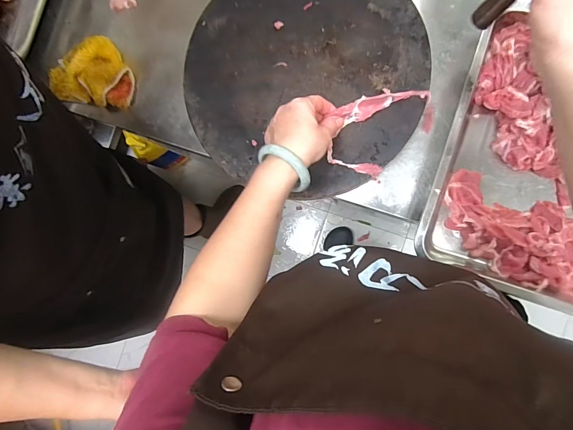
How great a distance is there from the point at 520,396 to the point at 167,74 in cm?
55.6

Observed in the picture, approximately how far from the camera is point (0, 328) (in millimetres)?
420

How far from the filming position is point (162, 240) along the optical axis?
0.722m

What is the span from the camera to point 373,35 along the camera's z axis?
45.1 centimetres

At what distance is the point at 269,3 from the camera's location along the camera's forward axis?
472 mm

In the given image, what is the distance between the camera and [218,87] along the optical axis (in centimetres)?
48.3

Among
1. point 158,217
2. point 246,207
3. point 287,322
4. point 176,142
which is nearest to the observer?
point 287,322

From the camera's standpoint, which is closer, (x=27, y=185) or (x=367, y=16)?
(x=27, y=185)

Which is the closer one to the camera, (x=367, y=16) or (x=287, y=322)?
(x=287, y=322)

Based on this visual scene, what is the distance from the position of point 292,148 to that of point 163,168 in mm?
949

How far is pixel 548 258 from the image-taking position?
1.372ft

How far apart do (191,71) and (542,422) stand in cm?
50.8

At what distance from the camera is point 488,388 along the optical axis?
160mm

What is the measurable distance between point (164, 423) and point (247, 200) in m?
0.205

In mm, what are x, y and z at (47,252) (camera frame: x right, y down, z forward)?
(-286, 45, 435)

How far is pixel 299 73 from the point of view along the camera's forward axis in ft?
1.532

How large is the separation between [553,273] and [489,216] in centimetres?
9.9

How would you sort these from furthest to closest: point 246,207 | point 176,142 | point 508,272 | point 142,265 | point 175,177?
point 175,177 > point 142,265 > point 176,142 > point 508,272 > point 246,207

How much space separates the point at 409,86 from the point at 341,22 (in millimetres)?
124

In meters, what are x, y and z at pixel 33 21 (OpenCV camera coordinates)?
(-0.368, -0.281, 0.529)

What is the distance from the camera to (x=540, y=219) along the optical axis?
433 millimetres

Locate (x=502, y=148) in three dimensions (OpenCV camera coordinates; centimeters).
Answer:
(28.1, -8.6, 44.3)
